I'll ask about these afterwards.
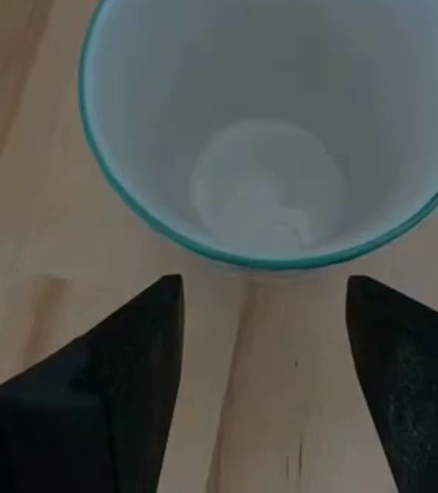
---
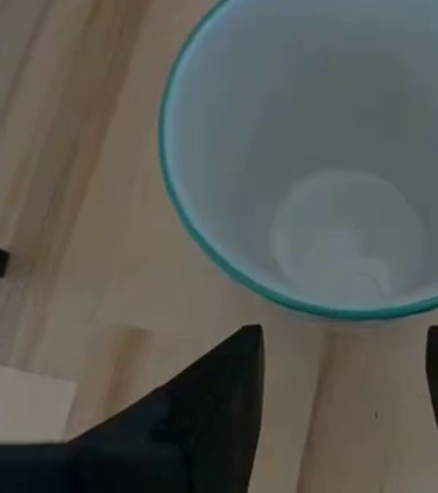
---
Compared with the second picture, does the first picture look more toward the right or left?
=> right
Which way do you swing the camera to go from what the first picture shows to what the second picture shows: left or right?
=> left
